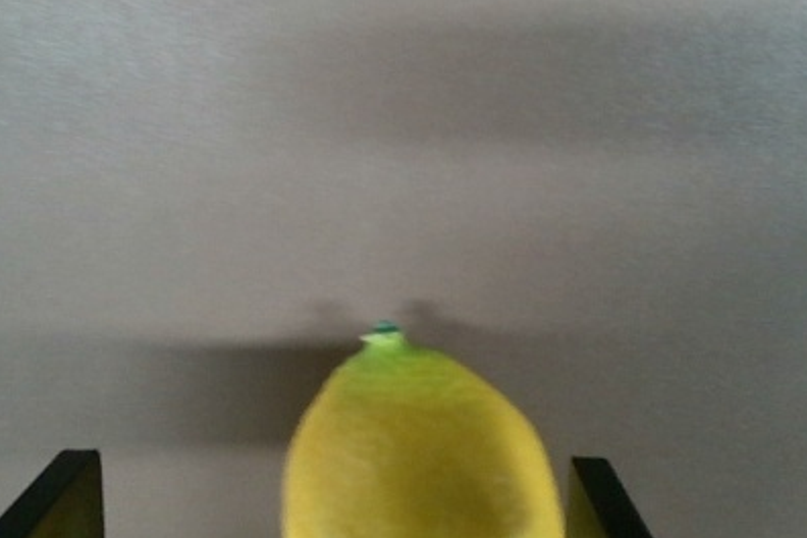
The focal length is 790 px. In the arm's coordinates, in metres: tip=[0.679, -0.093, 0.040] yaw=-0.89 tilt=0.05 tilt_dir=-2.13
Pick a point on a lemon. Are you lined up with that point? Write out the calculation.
Lemon: pixel (422, 524)
Going straight down, the gripper lands at: (335, 494)
Error right in the picture: about 0.017 m
Error up in the picture: about 0.000 m
Picture right, in the arm's axes = (cos(yaw), sin(yaw)) = (cos(-0.89), sin(-0.89)) = (0.629, -0.777)
Picture up, in the arm's axes = (-sin(yaw), cos(yaw)) = (0.777, 0.629)
Move = error right * picture right + error up * picture up = 0.017 * (0.629, -0.777) + 0.000 * (0.777, 0.629) = (0.011, -0.013) m
Goal = tip + move = (0.679, -0.093) + (0.011, -0.013) = (0.690, -0.106) m
Distance to move = sqrt(0.011^2 + (-0.013)^2) = 0.017 m
Lined up (within 0.02 m)? 0.017 < 0.02, so yes
